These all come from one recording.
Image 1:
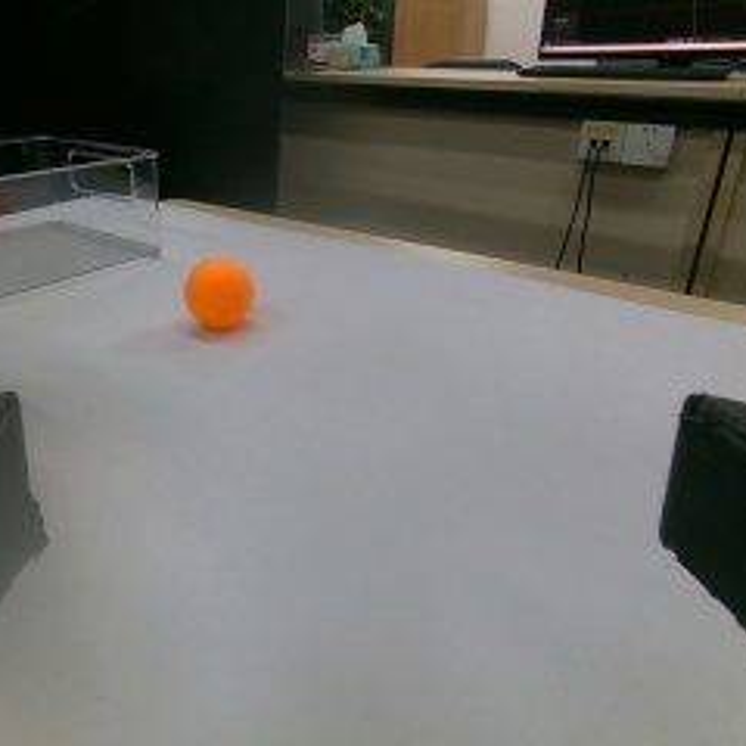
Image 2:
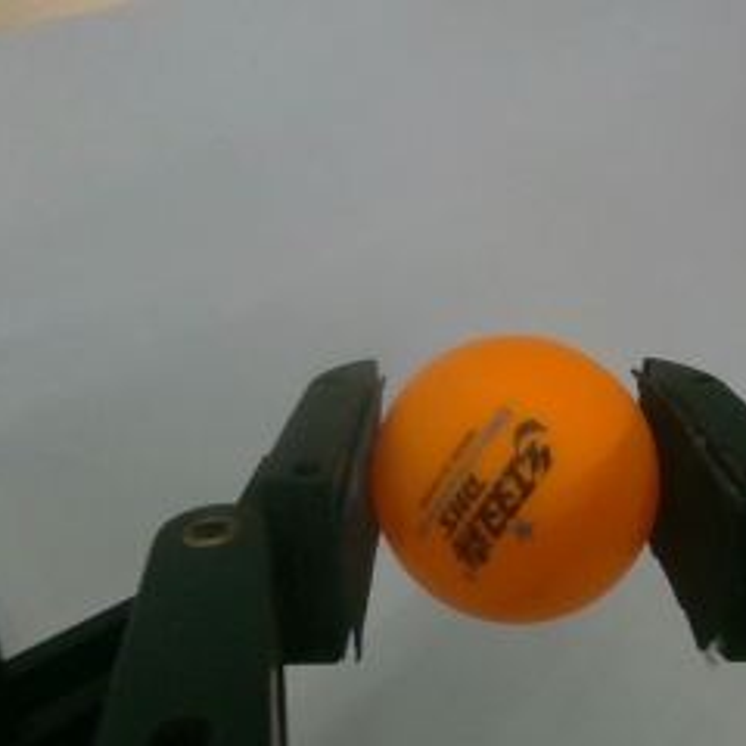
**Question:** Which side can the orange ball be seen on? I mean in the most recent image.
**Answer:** Right

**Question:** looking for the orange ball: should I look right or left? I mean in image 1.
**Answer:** Left

